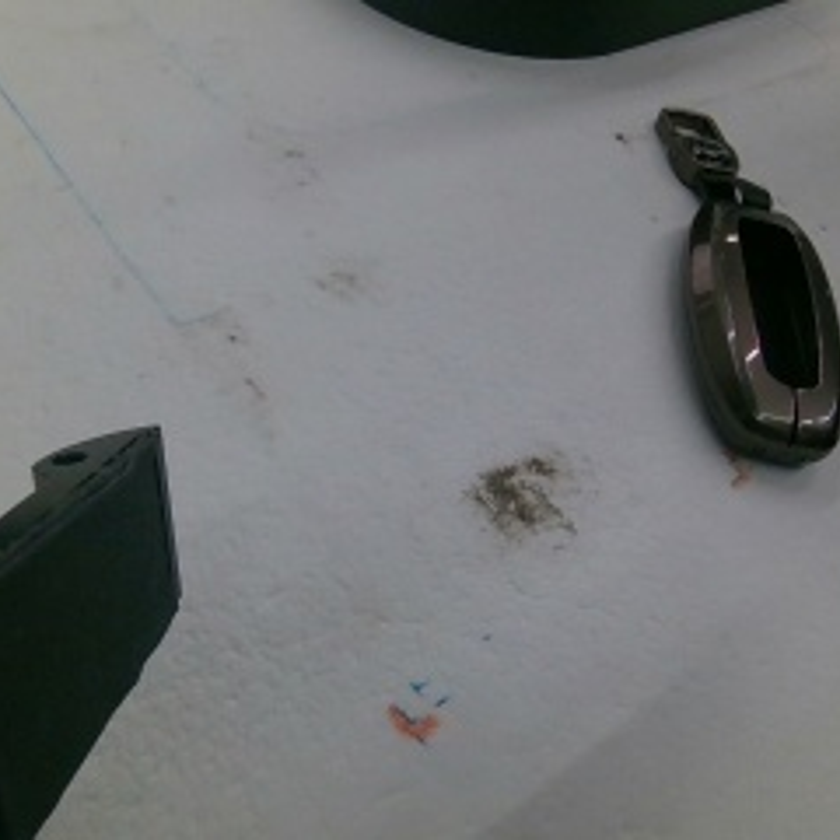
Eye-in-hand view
width of the dark key fob = 38 mm.
estimated depth of the dark key fob = 200 mm.
